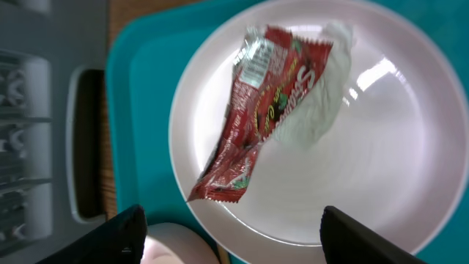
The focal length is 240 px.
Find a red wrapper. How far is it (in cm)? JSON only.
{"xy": [282, 61], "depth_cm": 14.8}
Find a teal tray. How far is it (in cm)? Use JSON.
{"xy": [157, 43], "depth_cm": 21.3}
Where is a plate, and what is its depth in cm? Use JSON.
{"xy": [382, 169], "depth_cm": 15.0}
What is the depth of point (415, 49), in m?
0.126
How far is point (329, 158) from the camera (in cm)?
16.2
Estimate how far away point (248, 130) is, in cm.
16.7
